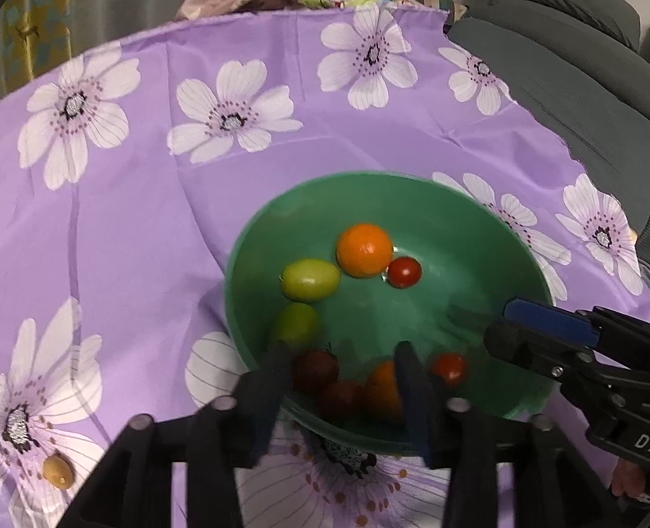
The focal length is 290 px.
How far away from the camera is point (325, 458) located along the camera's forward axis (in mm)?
131

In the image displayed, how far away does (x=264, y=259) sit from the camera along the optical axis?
0.197 m

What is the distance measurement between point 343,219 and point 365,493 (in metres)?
0.200

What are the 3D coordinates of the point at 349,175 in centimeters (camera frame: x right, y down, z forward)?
(1.9, -7.0, 22.3)

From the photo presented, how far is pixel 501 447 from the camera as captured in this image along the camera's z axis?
0.057 metres

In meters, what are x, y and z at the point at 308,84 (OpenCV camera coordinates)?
(-0.038, -0.357, 0.501)

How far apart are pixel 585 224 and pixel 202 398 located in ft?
2.124

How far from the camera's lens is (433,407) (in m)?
0.074

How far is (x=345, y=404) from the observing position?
6.19 inches

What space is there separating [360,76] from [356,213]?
17.17 inches

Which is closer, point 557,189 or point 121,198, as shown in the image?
point 121,198

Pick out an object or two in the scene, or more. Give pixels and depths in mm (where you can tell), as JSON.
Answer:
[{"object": "small red cherry tomato", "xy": [404, 272], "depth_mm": 231}, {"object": "grey cushioned sofa", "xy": [582, 88]}, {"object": "round orange", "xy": [364, 256], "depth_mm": 228}, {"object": "round green plastic bowl", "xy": [439, 201], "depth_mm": 227}, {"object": "small yellow-brown oval fruit", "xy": [58, 471]}]

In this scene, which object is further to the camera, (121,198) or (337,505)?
(121,198)

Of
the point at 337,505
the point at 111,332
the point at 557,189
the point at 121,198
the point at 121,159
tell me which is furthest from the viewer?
the point at 557,189

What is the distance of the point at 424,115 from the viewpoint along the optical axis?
0.540 meters

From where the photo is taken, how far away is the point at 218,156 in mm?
372

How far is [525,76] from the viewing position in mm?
450

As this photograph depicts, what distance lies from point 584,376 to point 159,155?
0.519m
